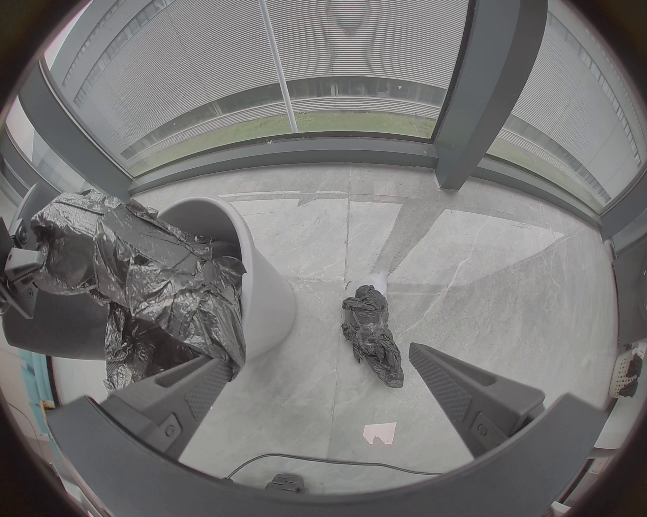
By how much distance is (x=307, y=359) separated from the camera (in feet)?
1.055

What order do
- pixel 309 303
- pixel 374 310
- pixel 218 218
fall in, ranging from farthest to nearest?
pixel 309 303
pixel 374 310
pixel 218 218

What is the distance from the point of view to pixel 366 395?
28.5 cm

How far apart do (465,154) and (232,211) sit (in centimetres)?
48.0

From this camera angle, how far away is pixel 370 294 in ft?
0.875

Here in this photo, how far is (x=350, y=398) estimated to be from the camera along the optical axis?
0.941 ft

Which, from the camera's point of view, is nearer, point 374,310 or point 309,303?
point 374,310

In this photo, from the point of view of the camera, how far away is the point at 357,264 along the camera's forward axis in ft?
1.231

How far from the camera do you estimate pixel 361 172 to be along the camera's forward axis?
17.92 inches

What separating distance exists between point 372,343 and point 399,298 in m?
0.126

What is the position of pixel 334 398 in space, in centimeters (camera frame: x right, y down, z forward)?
(2.3, 27.1, 29.0)

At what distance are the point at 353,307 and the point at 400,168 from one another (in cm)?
41.9

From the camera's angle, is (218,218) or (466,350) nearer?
(218,218)

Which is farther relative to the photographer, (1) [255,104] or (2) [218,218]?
(1) [255,104]

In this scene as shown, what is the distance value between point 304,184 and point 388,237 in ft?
0.875

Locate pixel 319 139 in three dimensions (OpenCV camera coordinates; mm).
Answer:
(-9, -357, 462)

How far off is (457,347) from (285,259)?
0.427 m

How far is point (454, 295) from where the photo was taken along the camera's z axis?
1.072ft

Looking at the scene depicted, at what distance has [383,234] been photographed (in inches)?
15.38

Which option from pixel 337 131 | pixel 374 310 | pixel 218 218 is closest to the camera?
pixel 218 218

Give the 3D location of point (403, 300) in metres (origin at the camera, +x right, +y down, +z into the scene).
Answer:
(0.167, 0.084, 0.339)

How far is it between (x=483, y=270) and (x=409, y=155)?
36.0 cm

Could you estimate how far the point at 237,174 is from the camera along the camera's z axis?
51.7cm
